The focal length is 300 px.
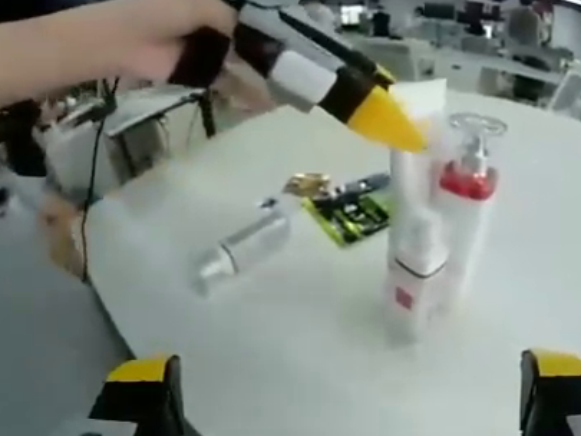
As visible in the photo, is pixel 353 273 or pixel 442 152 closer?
pixel 442 152

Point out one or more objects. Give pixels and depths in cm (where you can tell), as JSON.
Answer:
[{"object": "silver bottle", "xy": [243, 251], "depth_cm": 32.9}, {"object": "clear pump bottle", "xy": [469, 215]}, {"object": "white round table", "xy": [327, 395], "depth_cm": 20.1}, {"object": "white tube", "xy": [415, 230], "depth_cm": 17.4}]

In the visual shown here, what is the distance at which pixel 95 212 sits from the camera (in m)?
0.542

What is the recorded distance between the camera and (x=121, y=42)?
143 mm

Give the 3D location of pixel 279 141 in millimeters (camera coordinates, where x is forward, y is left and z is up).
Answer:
(656, 28, 168)

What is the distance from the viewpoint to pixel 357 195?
1.358 ft

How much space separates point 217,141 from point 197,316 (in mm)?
541

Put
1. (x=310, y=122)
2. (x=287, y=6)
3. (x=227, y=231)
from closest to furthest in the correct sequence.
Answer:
(x=287, y=6), (x=227, y=231), (x=310, y=122)

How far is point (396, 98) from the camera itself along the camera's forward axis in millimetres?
173

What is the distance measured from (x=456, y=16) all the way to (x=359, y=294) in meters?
5.029

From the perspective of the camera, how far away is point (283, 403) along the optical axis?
0.201 meters

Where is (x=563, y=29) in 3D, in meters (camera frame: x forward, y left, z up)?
(2.375, -3.695, 2.852)

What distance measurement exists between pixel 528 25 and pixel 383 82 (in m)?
4.211

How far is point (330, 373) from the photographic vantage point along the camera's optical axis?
0.216m

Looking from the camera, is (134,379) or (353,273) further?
(353,273)

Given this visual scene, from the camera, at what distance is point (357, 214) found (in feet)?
1.248

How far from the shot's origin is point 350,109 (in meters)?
0.170

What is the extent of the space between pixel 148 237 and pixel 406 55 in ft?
6.412
